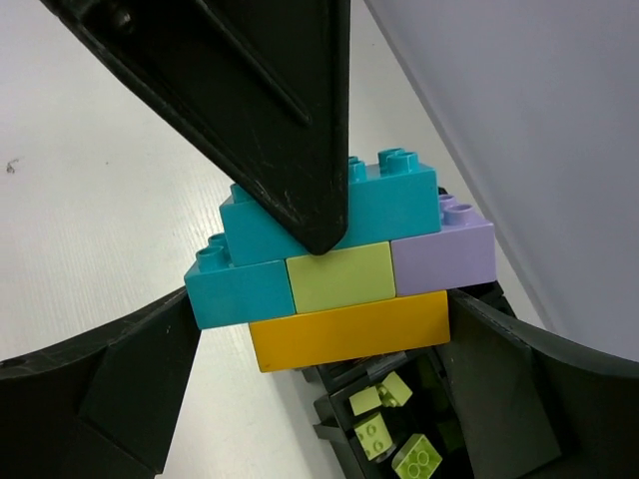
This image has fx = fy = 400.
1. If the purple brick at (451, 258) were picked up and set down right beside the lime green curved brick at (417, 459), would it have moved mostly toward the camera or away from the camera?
Away from the camera.
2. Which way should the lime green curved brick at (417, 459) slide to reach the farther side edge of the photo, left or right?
Left.
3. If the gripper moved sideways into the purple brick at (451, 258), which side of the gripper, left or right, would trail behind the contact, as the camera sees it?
Left.
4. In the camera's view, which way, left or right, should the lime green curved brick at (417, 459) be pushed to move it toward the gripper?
Left.
